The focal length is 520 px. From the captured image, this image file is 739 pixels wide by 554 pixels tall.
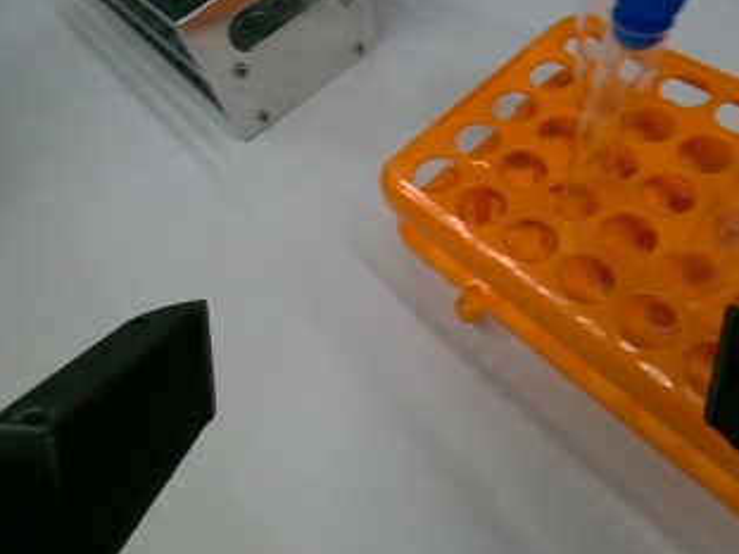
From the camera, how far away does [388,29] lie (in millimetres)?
318

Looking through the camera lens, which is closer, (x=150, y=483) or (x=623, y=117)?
(x=150, y=483)

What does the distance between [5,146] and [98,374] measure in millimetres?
348

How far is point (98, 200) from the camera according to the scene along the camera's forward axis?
0.299m

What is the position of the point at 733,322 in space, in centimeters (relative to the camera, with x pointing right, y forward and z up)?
(6.0, 8.1, -0.8)

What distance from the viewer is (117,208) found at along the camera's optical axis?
0.293m

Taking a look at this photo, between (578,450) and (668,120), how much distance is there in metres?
0.125

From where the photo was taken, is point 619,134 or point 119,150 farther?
point 119,150

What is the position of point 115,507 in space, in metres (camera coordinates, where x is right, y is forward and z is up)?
(-0.033, 0.069, -0.030)

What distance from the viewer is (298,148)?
0.285 m

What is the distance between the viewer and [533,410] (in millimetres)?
189

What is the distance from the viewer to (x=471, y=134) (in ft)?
0.740

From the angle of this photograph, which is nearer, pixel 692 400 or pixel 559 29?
pixel 692 400

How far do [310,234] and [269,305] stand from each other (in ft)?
0.133

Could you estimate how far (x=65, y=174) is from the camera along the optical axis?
0.316 m

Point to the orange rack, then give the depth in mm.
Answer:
(664, 315), 150 mm

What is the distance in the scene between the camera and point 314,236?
253 mm

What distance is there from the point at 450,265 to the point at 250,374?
0.097 m
